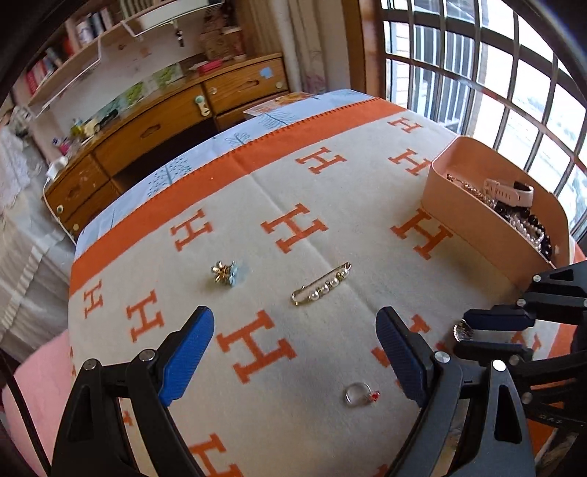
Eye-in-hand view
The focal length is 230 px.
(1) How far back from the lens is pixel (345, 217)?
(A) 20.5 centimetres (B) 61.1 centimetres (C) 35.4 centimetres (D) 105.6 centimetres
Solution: (A)
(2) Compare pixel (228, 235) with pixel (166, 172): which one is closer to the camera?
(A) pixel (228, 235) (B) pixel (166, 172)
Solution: (A)
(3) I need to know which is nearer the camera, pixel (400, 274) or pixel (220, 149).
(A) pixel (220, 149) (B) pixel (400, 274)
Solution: (B)
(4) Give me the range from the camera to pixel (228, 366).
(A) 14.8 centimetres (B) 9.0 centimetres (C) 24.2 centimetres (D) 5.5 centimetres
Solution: (A)
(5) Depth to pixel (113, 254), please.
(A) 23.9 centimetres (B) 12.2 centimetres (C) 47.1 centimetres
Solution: (A)
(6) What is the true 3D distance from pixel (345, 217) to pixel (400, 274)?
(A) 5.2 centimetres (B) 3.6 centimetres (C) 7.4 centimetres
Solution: (C)
